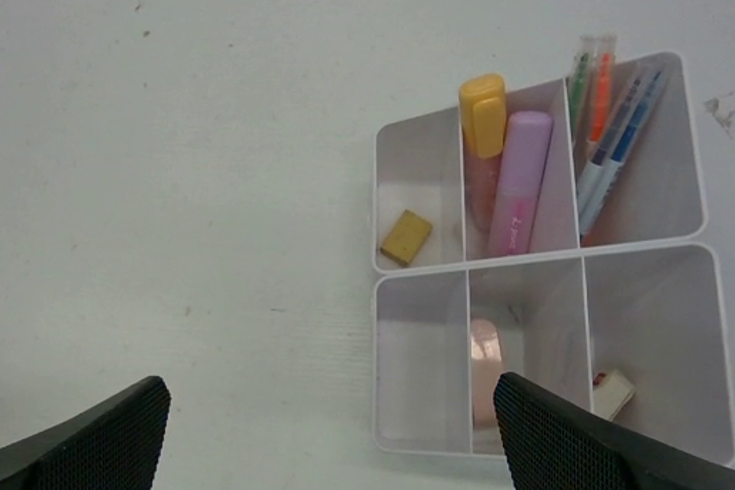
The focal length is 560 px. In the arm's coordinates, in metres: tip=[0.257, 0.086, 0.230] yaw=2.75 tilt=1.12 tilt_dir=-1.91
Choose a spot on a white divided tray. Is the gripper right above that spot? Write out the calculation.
White divided tray: at (422, 356)
Going straight down, the gripper lands at: (368, 415)
Offset right in the picture ~ 0.035 m
Offset up in the picture ~ 0.037 m
Picture right, in the arm's axes = (cos(yaw), sin(yaw)) = (cos(2.75), sin(2.75)) = (-0.924, 0.382)
Picture up, in the arm's axes = (-sin(yaw), cos(yaw)) = (-0.382, -0.924)
Move = offset right * picture right + offset up * picture up = 0.035 * (-0.924, 0.382) + 0.037 * (-0.382, -0.924) = (-0.046, -0.021) m
Target = tip + move = (0.257, 0.086) + (-0.046, -0.021) = (0.211, 0.065) m
Length of the move = sqrt((-0.046)**2 + (-0.021)**2) = 0.051 m
Lined up (within 0.02 m)? 0.051 >= 0.02, so no
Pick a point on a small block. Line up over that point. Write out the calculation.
Small block: at (613, 389)
Going straight down, the gripper lands at: (368, 415)
Offset right in the picture ~ 0.135 m
Offset up in the picture ~ 0.010 m
Picture right, in the arm's axes = (cos(yaw), sin(yaw)) = (cos(2.75), sin(2.75)) = (-0.924, 0.382)
Picture up, in the arm's axes = (-sin(yaw), cos(yaw)) = (-0.382, -0.924)
Move = offset right * picture right + offset up * picture up = 0.135 * (-0.924, 0.382) + 0.010 * (-0.382, -0.924) = (-0.129, 0.042) m
Target = tip + move = (0.257, 0.086) + (-0.129, 0.042) = (0.128, 0.128) m
Length of the move = sqrt((-0.129)**2 + 0.042**2) = 0.136 m
Lined up to begin with (within 0.02 m)? 0.136 >= 0.02, so no
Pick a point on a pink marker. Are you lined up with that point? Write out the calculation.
Pink marker: at (522, 185)
Going straight down, the gripper lands at: (368, 415)
Offset right in the picture ~ 0.092 m
Offset up in the picture ~ 0.123 m
Picture right, in the arm's axes = (cos(yaw), sin(yaw)) = (cos(2.75), sin(2.75)) = (-0.924, 0.382)
Picture up, in the arm's axes = (-sin(yaw), cos(yaw)) = (-0.382, -0.924)
Move = offset right * picture right + offset up * picture up = 0.092 * (-0.924, 0.382) + 0.123 * (-0.382, -0.924) = (-0.132, -0.079) m
Target = tip + move = (0.257, 0.086) + (-0.132, -0.079) = (0.125, 0.007) m
Length of the move = sqrt((-0.132)**2 + (-0.079)**2) = 0.154 m
Lined up (within 0.02 m)? 0.154 >= 0.02, so no
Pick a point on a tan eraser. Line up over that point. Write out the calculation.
Tan eraser: at (406, 238)
Going straight down, the gripper lands at: (368, 415)
Offset right in the picture ~ 0.028 m
Offset up in the picture ~ 0.114 m
Picture right, in the arm's axes = (cos(yaw), sin(yaw)) = (cos(2.75), sin(2.75)) = (-0.924, 0.382)
Picture up, in the arm's axes = (-sin(yaw), cos(yaw)) = (-0.382, -0.924)
Move = offset right * picture right + offset up * picture up = 0.028 * (-0.924, 0.382) + 0.114 * (-0.382, -0.924) = (-0.069, -0.095) m
Target = tip + move = (0.257, 0.086) + (-0.069, -0.095) = (0.188, -0.009) m
Length of the move = sqrt((-0.069)**2 + (-0.095)**2) = 0.117 m
Lined up to begin with (within 0.02 m)? 0.117 >= 0.02, so no
